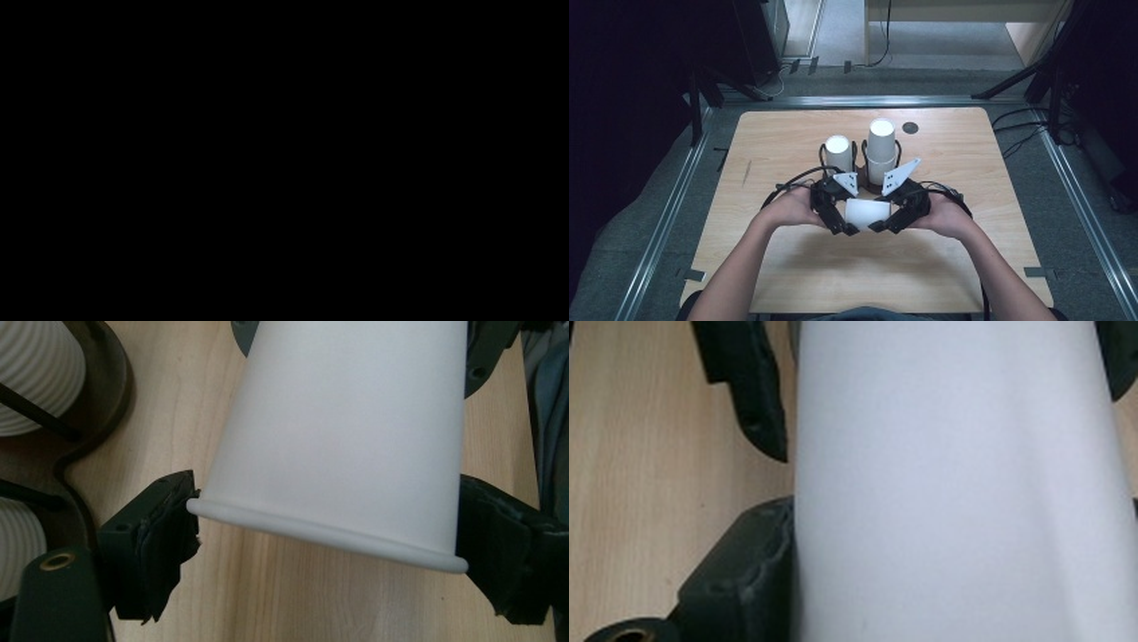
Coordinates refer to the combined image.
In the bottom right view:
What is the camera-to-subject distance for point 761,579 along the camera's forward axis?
70 millimetres

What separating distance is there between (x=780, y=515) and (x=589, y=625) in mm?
165

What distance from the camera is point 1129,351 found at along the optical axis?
122 mm

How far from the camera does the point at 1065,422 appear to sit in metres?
0.073

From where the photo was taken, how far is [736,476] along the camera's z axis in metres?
0.234

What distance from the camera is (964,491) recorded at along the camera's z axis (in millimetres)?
67

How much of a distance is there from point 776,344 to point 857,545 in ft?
0.701

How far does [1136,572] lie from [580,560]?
0.223 meters

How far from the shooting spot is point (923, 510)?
2.62 inches

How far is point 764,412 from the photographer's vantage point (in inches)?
4.97

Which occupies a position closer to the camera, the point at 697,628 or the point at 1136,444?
the point at 697,628

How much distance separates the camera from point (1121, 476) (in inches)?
3.02

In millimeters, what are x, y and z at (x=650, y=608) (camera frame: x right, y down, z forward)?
(-77, 49, 212)

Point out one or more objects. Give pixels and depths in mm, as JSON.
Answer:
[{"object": "cup", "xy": [970, 520], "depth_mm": 65}]

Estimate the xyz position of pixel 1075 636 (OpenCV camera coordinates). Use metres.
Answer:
(0.026, 0.018, 0.059)

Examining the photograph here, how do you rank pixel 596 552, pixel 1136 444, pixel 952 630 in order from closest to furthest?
pixel 952 630 → pixel 1136 444 → pixel 596 552

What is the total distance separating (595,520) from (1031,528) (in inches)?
8.66

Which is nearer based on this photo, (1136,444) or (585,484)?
(1136,444)
